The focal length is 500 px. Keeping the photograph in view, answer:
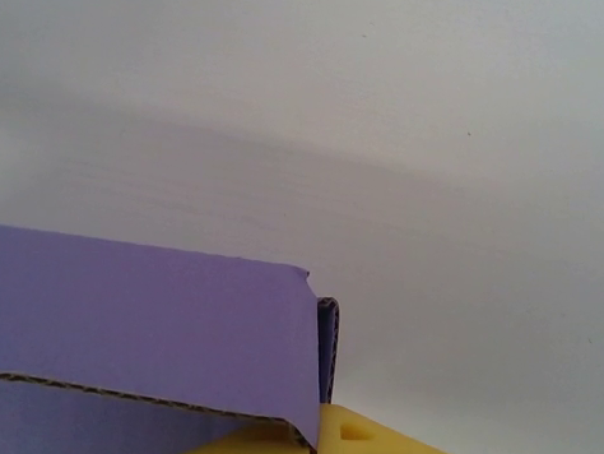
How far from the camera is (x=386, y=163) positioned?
212 millimetres

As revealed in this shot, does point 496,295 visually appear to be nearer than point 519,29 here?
Yes

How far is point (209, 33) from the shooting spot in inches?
8.81

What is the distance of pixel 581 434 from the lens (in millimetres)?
188

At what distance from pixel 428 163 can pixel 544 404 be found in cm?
10.7

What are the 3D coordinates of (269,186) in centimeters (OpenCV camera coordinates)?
(-1.3, -1.7, 20.7)

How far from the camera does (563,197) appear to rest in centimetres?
21.3

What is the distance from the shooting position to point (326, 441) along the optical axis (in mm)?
76

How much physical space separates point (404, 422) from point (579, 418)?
2.73 inches

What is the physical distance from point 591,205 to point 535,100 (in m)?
0.053

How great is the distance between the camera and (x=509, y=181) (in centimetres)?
21.3

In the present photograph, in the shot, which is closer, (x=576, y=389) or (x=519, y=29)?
(x=576, y=389)

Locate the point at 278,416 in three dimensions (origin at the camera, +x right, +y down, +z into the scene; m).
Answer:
(-0.003, 0.026, 0.067)

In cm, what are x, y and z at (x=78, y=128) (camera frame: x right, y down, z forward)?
(-9.3, -4.1, 20.9)

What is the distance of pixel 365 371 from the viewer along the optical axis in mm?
190

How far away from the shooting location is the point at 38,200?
0.655 feet

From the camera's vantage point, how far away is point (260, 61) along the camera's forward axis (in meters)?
0.221

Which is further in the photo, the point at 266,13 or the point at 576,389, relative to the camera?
the point at 266,13

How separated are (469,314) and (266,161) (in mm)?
103

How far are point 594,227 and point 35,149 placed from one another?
9.33 inches

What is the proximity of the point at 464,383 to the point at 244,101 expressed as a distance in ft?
0.481
